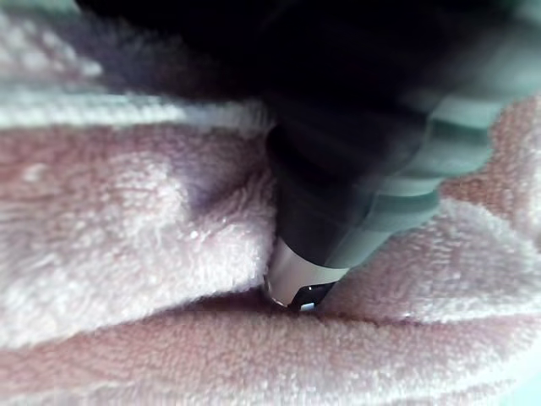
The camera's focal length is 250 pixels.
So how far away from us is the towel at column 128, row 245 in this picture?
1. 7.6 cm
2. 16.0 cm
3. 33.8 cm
1. 7.6 cm
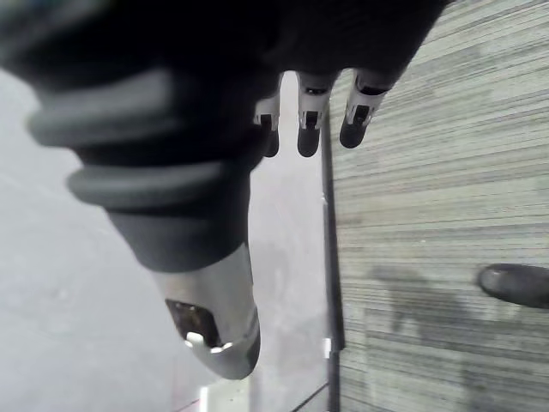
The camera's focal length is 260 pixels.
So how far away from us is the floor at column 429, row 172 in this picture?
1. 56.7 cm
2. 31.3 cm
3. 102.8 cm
1. 56.7 cm
